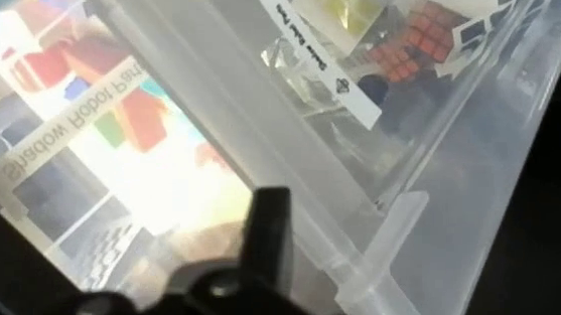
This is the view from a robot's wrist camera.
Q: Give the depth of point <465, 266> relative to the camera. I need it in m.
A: Seen from the camera, point <465, 266> lies at a depth of 0.292 m.
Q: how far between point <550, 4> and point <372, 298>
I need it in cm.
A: The real-world distance between point <550, 4> and point <372, 298> is approximately 24.5 cm.
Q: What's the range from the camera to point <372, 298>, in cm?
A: From the lens, point <372, 298> is about 22.2 cm away.
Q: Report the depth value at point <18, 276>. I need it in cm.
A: The camera is separated from point <18, 276> by 19.8 cm.
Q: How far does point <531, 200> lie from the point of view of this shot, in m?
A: Point <531, 200> appears at a camera distance of 0.411 m.
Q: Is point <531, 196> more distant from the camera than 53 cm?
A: no
